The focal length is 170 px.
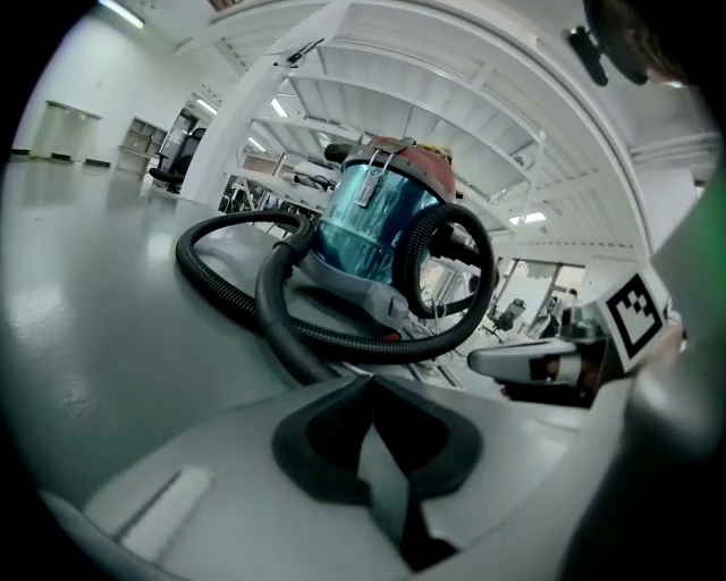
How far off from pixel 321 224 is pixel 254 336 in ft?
0.878

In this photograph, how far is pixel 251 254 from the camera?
1.474 feet

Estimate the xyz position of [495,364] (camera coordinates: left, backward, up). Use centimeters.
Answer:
(-11.8, -12.7, -6.8)

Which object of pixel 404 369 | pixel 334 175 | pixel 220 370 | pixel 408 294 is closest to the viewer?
pixel 220 370

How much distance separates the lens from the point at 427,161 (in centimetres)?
30.4

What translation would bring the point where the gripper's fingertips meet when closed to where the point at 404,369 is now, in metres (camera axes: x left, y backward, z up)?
(-0.059, -0.171, -0.086)

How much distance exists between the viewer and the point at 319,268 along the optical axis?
13.06 inches

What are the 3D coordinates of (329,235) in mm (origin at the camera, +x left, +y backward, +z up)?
(76, -340, 113)

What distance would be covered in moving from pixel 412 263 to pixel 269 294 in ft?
0.767

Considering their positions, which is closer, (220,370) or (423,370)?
(220,370)

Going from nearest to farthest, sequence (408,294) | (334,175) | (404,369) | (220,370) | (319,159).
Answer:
(220,370), (404,369), (408,294), (334,175), (319,159)

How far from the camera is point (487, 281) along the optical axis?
0.339 metres

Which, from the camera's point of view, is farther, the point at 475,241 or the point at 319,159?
the point at 319,159

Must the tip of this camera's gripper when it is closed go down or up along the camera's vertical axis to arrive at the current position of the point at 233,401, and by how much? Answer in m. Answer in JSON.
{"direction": "down", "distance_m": 0.044}

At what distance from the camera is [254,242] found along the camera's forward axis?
1.924 feet

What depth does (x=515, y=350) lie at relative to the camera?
12.0 cm

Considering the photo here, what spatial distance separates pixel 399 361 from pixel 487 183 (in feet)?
5.660

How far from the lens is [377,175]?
0.278 metres

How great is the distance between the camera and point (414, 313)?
1.274 ft

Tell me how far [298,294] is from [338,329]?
13.0cm

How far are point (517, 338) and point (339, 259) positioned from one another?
472.0 cm

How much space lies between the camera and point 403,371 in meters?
0.272

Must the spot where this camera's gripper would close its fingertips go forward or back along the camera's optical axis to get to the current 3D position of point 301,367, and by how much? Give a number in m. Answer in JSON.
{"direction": "forward", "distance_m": 0.036}

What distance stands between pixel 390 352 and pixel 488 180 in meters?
1.698

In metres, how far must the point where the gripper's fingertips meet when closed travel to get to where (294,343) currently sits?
0.089

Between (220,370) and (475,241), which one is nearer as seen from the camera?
(220,370)

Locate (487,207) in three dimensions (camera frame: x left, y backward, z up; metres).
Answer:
(-0.730, -0.846, 0.502)
